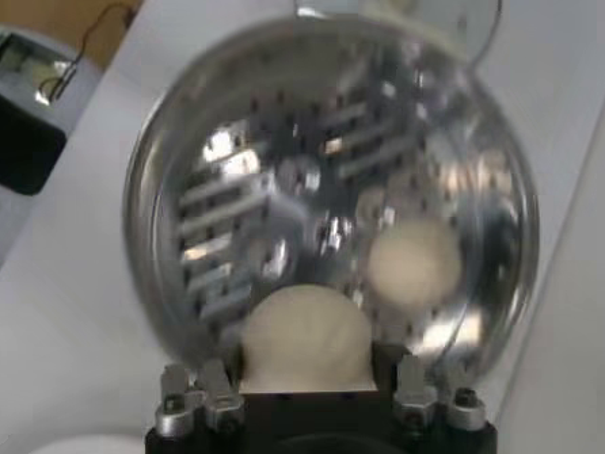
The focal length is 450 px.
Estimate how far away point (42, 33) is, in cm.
116.9
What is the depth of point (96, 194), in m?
0.51
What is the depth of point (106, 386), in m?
0.49
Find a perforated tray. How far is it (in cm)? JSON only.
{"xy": [266, 231], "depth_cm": 37.8}
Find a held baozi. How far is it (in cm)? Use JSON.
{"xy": [308, 339], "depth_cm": 22.7}
